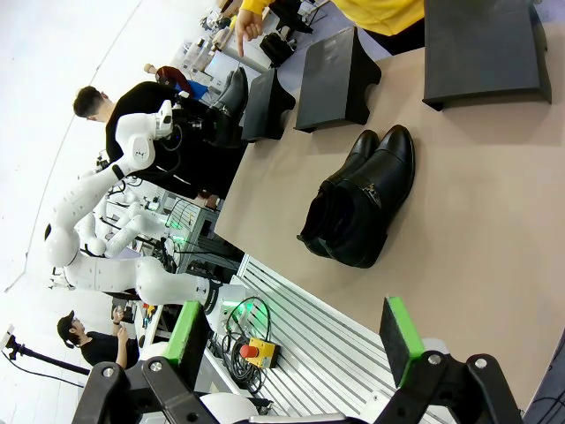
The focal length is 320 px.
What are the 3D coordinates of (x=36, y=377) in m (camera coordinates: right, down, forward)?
(-2.654, 1.714, 2.383)

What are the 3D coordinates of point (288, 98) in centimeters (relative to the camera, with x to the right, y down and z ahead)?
(1.7, -41.3, 105.3)

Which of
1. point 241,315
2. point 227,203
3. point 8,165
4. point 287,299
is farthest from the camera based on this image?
point 8,165

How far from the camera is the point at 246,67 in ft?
13.310

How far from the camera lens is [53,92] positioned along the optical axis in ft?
12.143

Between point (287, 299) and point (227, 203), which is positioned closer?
point (287, 299)

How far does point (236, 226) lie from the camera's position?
1086 millimetres

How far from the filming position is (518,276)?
0.318 m

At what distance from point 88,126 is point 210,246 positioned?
348.3cm

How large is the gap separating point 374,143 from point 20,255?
5.673 m

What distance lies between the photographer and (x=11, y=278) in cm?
359.0

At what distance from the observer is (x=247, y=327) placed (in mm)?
1059

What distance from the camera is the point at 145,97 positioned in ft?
4.363

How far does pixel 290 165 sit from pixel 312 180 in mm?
150

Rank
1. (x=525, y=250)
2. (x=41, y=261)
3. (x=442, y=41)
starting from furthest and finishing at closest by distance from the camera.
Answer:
1. (x=41, y=261)
2. (x=442, y=41)
3. (x=525, y=250)

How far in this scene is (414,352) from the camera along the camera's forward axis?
0.094m

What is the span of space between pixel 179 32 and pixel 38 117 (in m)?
2.617

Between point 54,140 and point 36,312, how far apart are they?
255.7cm

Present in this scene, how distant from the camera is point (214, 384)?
1004 mm

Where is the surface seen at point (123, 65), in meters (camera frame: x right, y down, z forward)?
(-2.470, -2.352, 4.121)

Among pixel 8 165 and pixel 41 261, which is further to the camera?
pixel 41 261

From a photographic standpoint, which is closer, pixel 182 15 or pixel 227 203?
pixel 227 203

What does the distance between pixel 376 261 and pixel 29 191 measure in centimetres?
537.5
